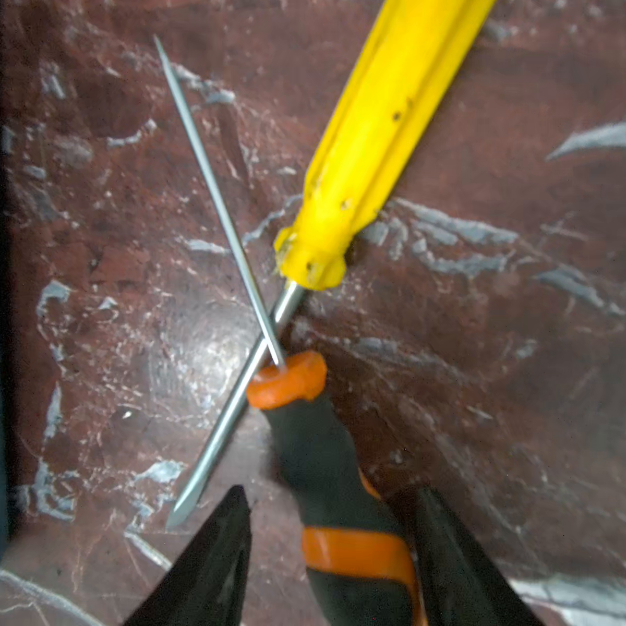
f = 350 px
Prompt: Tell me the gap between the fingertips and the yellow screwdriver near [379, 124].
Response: Close to 0.088 m.

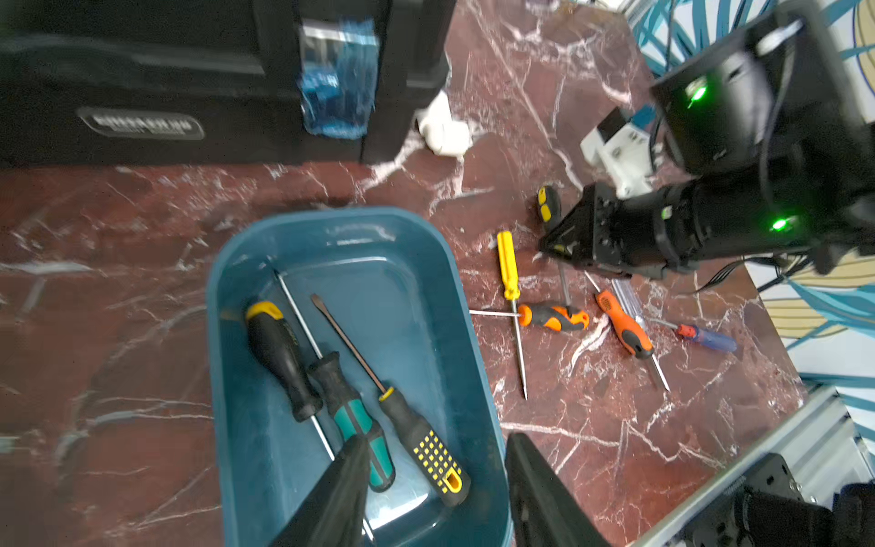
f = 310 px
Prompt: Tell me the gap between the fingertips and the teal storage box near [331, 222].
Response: Close to 0.174 m.

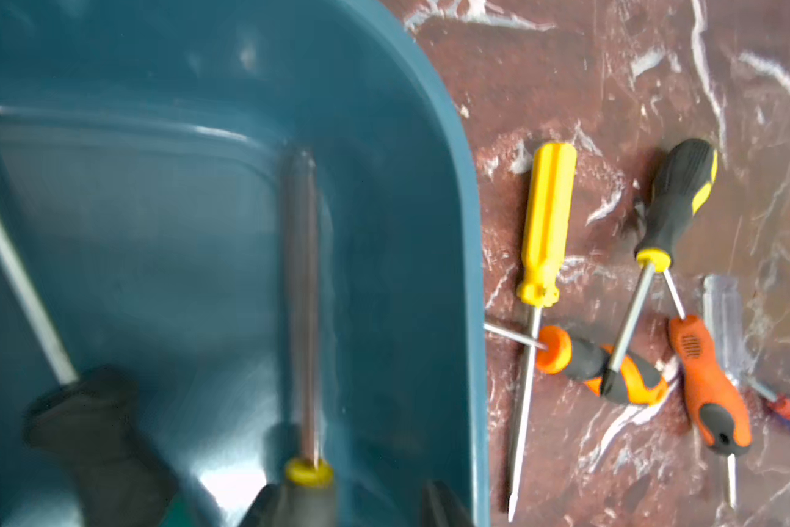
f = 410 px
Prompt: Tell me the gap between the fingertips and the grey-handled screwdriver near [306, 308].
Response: Close to 0.063 m.

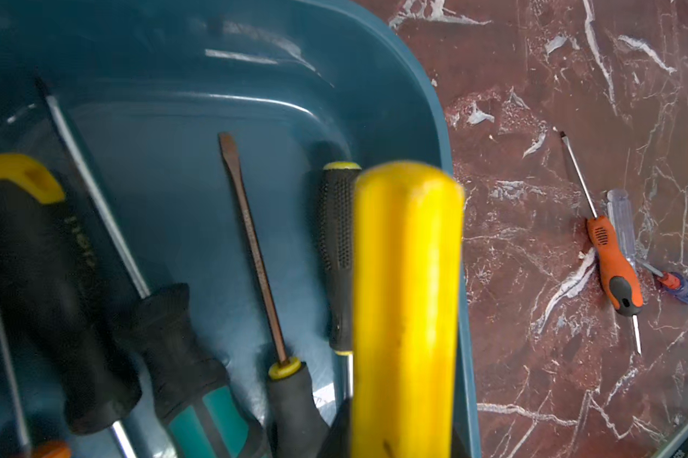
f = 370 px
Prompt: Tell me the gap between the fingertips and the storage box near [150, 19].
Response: Close to 0.128 m.

